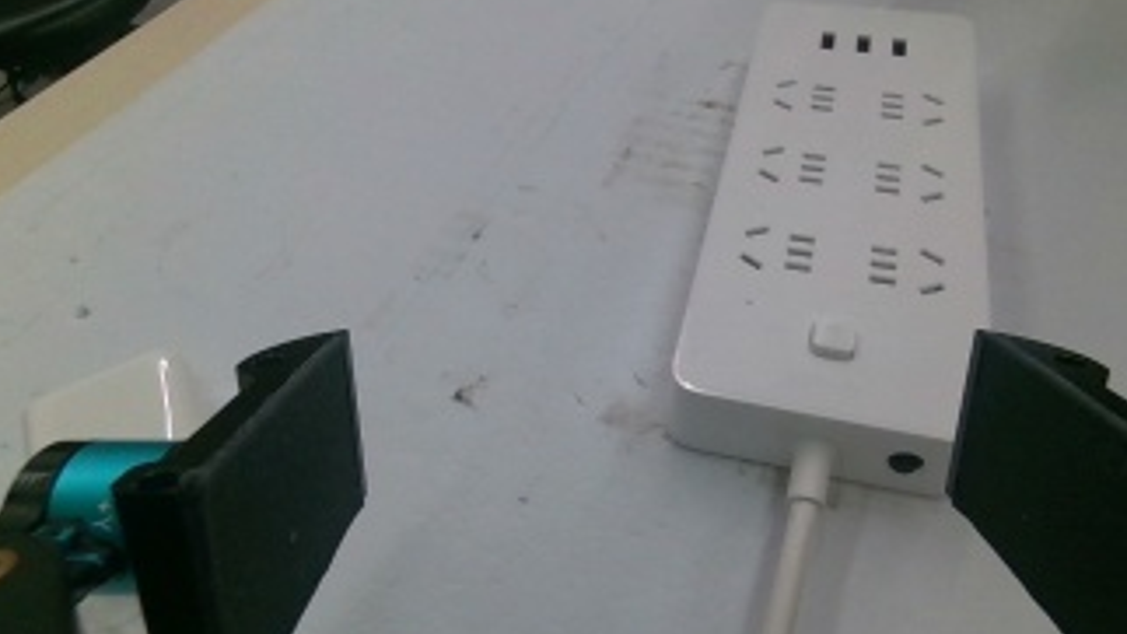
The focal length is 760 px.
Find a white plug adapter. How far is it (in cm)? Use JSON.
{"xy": [838, 309], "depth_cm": 22.3}
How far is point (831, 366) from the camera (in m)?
0.211
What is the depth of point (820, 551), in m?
0.209
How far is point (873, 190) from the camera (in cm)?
25.4
